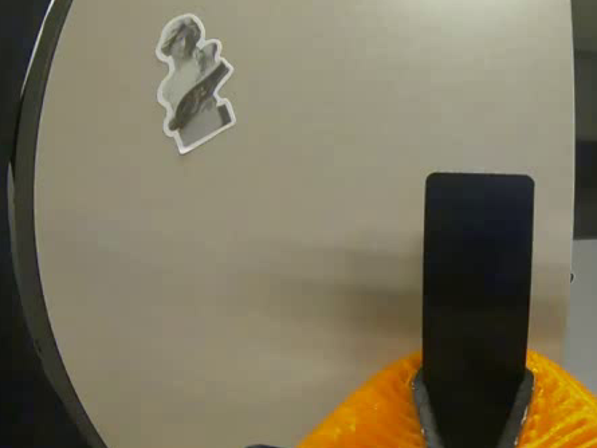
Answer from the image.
[request] What's the z-distance of the handle at (478, 276) from the camera?
[reply] 111 millimeters
[request] Pixel (161, 26) to the handle at (478, 276), how far?
[reply] 167 millimeters
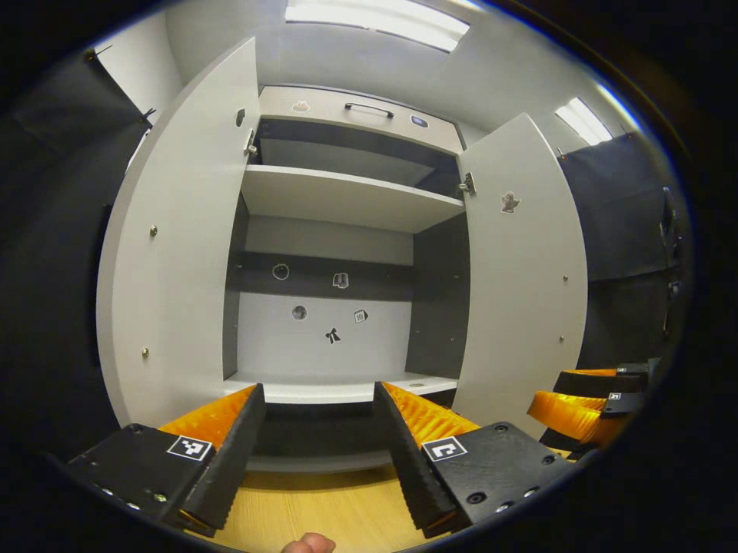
[request] What's the z-distance of pixel (499, 169) from the camera?
[reply] 368 millimeters
[request] The shoe cabinet at (337, 253) to pixel (533, 248), how far?
[reply] 432 millimeters
